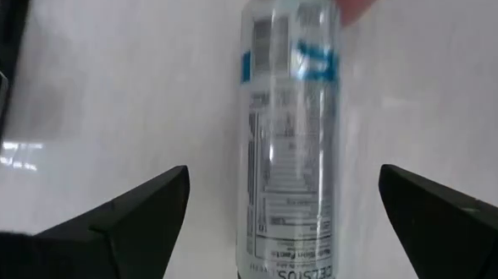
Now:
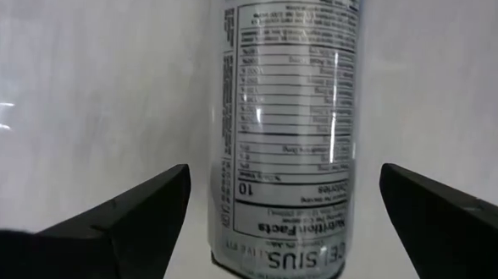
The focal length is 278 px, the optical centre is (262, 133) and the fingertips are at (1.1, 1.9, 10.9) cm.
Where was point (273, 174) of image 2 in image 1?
[280, 217]
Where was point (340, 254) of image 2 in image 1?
[328, 273]
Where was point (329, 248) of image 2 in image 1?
[319, 268]
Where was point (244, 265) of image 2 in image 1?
out of view
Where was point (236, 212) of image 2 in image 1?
[257, 243]
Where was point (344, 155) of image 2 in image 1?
[327, 204]
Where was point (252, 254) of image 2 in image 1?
[267, 272]
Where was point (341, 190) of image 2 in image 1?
[326, 229]
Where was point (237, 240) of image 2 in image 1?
[258, 263]
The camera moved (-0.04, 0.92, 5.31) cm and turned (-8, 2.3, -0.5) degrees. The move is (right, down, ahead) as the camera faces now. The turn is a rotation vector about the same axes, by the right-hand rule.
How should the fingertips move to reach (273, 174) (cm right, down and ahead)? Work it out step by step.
Match in image 1: (280, 217)
Lens distortion: small
With the camera's turn undone = (280, 217) rotated by (8, -2.3, 0.5) degrees = (268, 176)
Parallax in x = 268 - 273 = -5 px, too small to triangulate
Estimated depth ≈ 8.5 cm
Right of the camera = (x - centre x) · depth / focal length = (273 - 262) · 8.5 / 278 = 0.3 cm
Down from the camera = (y - centre y) · depth / focal length = (174 - 133) · 8.5 / 278 = 1.3 cm
Offset = (right, down, depth) - fingertips = (0.3, 1.3, 8.5) - (1.1, 1.9, 10.9) = (-0.8, -0.6, -2.4) cm
Between the fingers? maybe
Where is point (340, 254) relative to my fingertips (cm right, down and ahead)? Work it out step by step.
Match in image 1: (328, 273)
Lens distortion: small
With the camera's turn undone = (328, 273) rotated by (8, -2.3, 0.5) degrees = (312, 227)
Parallax in x = 312 - 340 = -28 px
Pixels from centre = 312 - 262 = 50 px
Depth = (focal length · move right - pixels from centre · move ahead) / parallax = (278 · (-0.04) - 50 · 5.31) / (-28) = (-11.12 - 265.5) / (-28) = -276.62 / (-28) = 9.9 cm
Right of the camera = (x - centre x) · depth / focal length = (340 - 262) · 9.9 / 278 = 2.8 cm
Down from the camera = (y - centre y) · depth / focal length = (254 - 133) · 9.9 / 278 = 4.3 cm
Offset = (right, down, depth) - fingertips = (2.8, 4.3, 9.9) - (1.1, 1.9, 10.9) = (1.7, 2.4, -1.0) cm
Between the fingers? no
